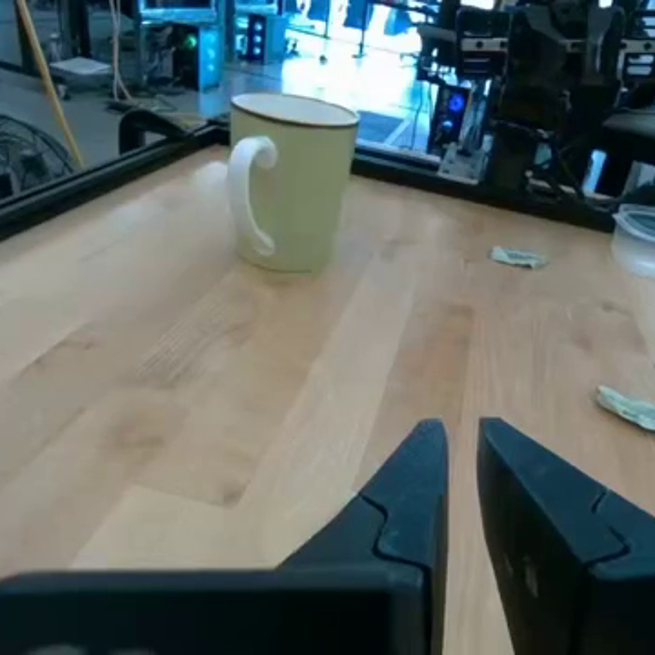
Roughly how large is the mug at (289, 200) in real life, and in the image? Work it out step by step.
True span ≈ 13.5 cm
Edge pixels: (286, 270), (295, 96)
Span in pixels = √((295 − 286)² + (270 − 96)²) = 174 px
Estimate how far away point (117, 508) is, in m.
0.25
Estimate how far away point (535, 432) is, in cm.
34.4
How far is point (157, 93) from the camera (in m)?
4.21
